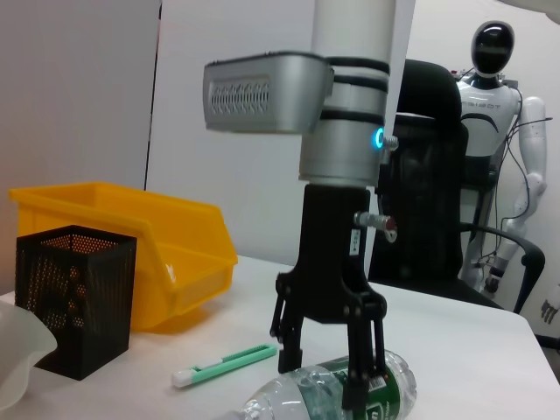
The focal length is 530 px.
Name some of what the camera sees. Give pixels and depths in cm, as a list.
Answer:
- bottle (389,393): 39.4 cm

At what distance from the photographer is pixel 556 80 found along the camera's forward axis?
95.06 inches

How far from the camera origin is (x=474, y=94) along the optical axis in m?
2.17

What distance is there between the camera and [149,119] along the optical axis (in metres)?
0.89

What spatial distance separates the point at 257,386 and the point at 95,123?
468 mm

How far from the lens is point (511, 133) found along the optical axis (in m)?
2.21

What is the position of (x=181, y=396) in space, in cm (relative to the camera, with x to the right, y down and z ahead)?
(-7.5, 15.1, 43.9)

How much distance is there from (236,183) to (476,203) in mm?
1824

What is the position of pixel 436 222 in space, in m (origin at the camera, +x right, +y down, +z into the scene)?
(0.588, 0.039, 1.939)

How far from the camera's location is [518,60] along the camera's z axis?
243.2 cm

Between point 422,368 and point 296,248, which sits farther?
point 296,248

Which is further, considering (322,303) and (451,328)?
(451,328)

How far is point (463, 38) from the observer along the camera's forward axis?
250.5cm

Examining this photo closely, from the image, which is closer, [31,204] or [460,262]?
[31,204]

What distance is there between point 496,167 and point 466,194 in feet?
0.66

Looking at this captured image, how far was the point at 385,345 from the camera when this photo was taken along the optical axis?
1.949ft

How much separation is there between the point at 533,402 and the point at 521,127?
1.88m

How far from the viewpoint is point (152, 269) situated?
51.6 centimetres
